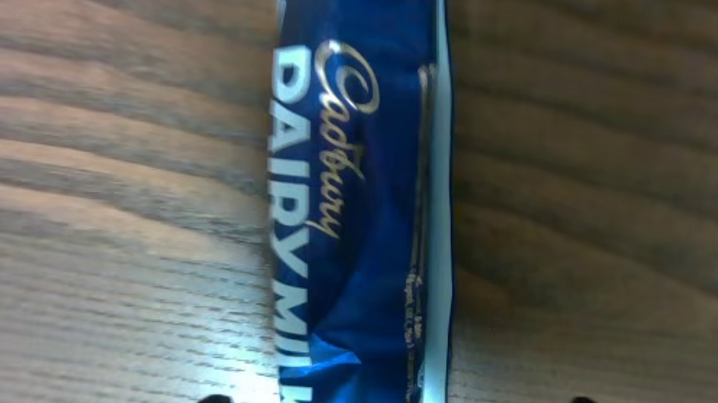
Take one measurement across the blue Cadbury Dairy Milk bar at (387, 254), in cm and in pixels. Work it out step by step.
True span ≈ 3.8 cm
Edge pixels: (273, 254), (451, 254)
Span in the image = 451 - 273 = 178 px
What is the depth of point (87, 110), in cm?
10.6
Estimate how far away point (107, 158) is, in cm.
10.8
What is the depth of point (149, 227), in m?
0.112
